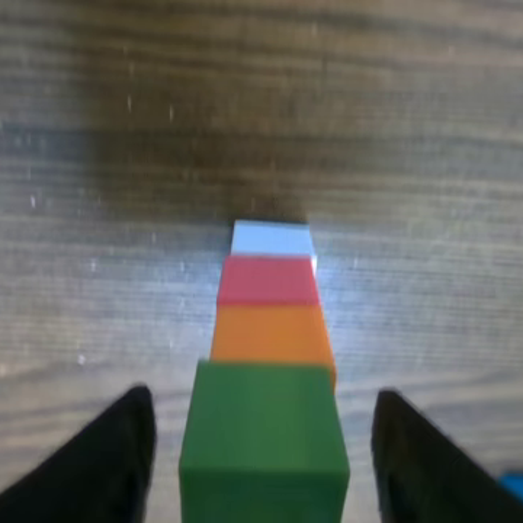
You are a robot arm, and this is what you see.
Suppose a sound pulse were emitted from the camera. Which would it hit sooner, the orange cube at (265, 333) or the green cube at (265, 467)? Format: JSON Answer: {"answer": "the green cube"}
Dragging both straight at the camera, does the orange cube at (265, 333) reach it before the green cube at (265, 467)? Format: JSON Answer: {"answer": "no"}
